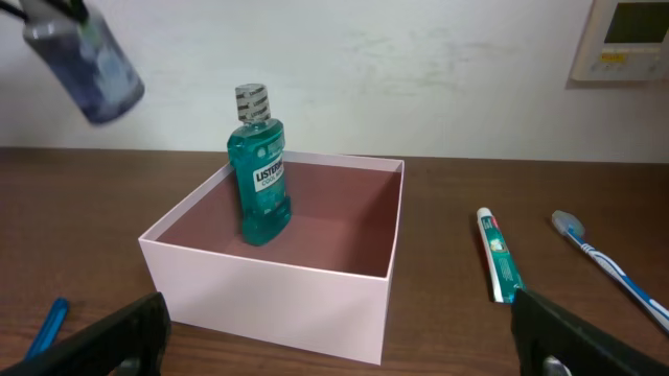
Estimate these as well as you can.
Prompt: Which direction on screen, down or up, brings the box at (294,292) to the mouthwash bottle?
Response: Up.

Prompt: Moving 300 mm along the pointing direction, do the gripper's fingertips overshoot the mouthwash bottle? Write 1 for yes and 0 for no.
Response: 1

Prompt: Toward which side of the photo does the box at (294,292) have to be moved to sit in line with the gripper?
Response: Right.

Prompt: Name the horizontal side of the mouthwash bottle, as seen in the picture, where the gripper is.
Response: Right.

